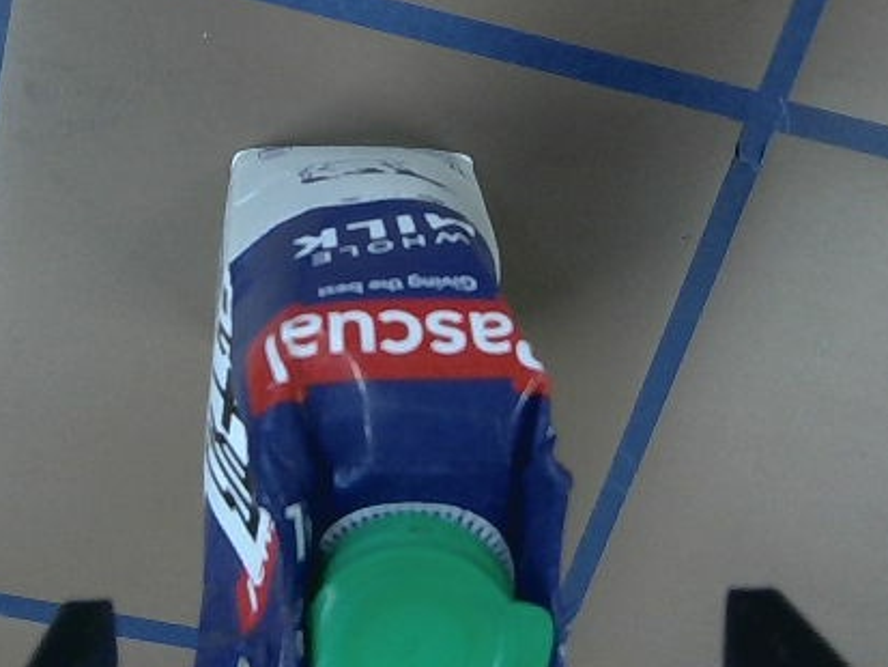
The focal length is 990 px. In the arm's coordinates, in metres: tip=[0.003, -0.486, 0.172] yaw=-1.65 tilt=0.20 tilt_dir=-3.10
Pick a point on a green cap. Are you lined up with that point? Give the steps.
Green cap: at (428, 650)
Where the gripper would land: (415, 621)
Offset right in the picture ≈ 0.000 m
Offset up in the picture ≈ 0.008 m, ignoring height (the point only appears below the landing spot because of the viewpoint)
Picture right, in the arm's axes = (cos(yaw), sin(yaw)) = (cos(-1.65), sin(-1.65)) = (-0.079, -0.997)
Picture up, in the arm's axes = (-sin(yaw), cos(yaw)) = (0.997, -0.079)
Move = offset right * picture right + offset up * picture up = 0.000 * (-0.079, -0.997) + 0.008 * (0.997, -0.079) = (0.008, -0.001) m
New position = tip + move = (0.003, -0.486) + (0.008, -0.001) = (0.011, -0.487) m
Distance to move = sqrt(0.008^2 + (-0.001)^2) = 0.008 m
Lined up (within 0.02 m)? 0.008 < 0.02, so yes
